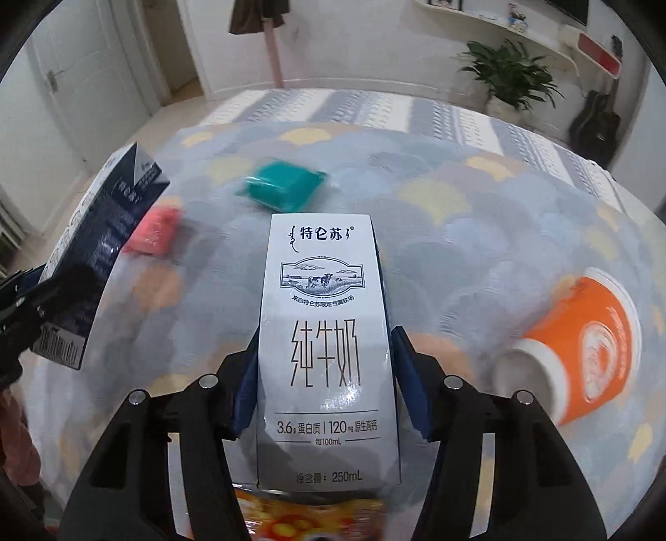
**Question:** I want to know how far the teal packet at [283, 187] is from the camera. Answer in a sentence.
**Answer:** The teal packet at [283, 187] appears at a camera distance of 17 cm.

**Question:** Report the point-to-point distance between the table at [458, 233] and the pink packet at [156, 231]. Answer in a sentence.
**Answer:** The distance from the table at [458, 233] to the pink packet at [156, 231] is 24 cm.

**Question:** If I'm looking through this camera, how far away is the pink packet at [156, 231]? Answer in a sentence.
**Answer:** The pink packet at [156, 231] lies at roughly 18 cm from the camera.

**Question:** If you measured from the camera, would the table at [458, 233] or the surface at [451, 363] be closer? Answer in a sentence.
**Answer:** Between the table at [458, 233] and the surface at [451, 363], the one that comes first in depth is the surface at [451, 363].

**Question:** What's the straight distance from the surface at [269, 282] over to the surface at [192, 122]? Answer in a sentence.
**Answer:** distance from the surface at [269, 282] to the surface at [192, 122] is roughly 169 cm

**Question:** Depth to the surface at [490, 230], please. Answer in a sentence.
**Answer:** The surface at [490, 230] is at a depth of 17 cm.

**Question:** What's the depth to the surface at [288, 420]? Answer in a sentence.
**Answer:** Relative to the camera, the surface at [288, 420] sits at a depth of 8 cm.

